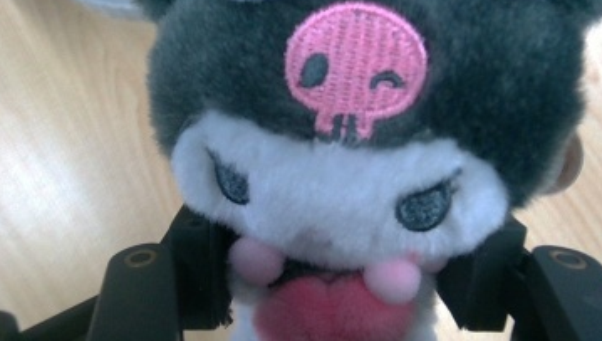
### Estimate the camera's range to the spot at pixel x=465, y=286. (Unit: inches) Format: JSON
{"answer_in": 3.0}

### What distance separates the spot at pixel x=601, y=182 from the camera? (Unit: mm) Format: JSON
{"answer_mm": 220}

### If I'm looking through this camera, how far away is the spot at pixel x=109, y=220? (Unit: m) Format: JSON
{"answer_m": 0.209}

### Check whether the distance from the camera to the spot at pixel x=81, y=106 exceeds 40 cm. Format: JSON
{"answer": false}

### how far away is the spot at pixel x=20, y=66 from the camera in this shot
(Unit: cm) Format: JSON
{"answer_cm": 20.9}

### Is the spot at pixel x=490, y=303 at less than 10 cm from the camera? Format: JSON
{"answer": true}

